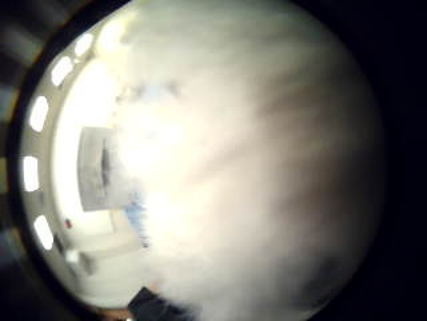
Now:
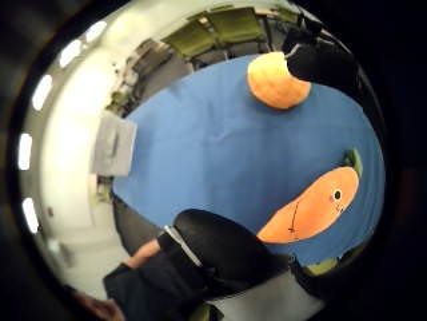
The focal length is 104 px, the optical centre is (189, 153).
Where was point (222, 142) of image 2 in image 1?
out of view
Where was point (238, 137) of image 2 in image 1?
out of view
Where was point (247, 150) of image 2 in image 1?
out of view
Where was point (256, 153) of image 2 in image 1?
out of view
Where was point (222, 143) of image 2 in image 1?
out of view
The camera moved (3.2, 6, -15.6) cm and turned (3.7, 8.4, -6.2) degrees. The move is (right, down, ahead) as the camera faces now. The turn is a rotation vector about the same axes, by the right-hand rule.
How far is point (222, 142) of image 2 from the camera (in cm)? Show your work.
Match in image 1: out of view, so can't triangulate
Estimated depth ~ 18.2 cm
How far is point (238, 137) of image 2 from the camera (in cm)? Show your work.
Match in image 1: out of view, so can't triangulate
Estimated depth ~ 16.6 cm
